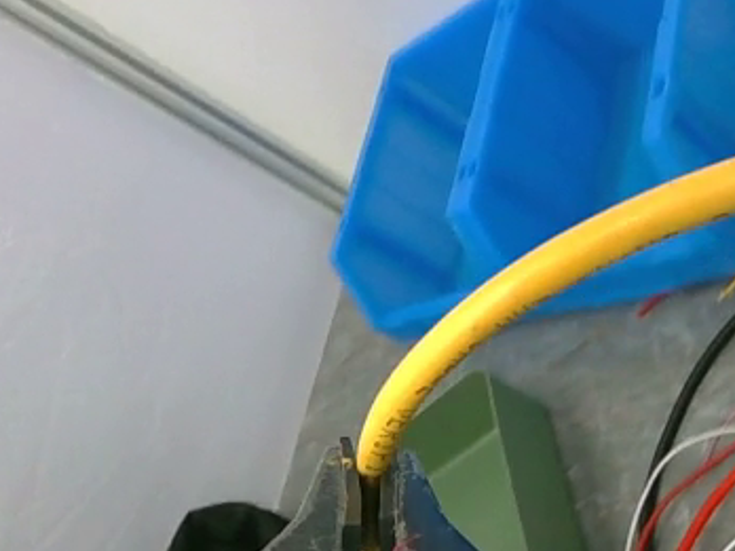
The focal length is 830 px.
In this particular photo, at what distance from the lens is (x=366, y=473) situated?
4.98 inches

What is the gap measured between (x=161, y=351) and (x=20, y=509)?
0.195 metres

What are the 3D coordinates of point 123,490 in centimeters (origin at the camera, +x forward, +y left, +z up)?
(77.0, 23.1, -20.4)

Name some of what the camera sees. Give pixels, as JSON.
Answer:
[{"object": "thick yellow cable", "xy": [602, 222]}]

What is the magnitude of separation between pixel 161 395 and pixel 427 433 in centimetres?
33.9

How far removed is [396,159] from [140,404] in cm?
34.3

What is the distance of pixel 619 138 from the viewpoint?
0.611 m

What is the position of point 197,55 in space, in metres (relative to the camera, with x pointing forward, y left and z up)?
(0.826, 0.165, 0.211)

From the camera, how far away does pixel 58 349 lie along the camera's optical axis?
763 millimetres

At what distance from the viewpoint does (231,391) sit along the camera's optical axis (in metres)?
0.852

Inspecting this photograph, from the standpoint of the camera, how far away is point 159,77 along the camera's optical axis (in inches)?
33.55

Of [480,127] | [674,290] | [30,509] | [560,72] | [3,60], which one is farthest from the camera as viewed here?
[3,60]

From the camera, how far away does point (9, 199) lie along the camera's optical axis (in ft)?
2.509

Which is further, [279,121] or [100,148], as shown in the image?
[279,121]

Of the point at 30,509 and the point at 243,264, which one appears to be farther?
the point at 243,264

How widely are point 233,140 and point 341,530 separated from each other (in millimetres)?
823

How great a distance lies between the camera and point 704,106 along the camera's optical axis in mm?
449

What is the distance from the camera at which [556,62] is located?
0.608 m
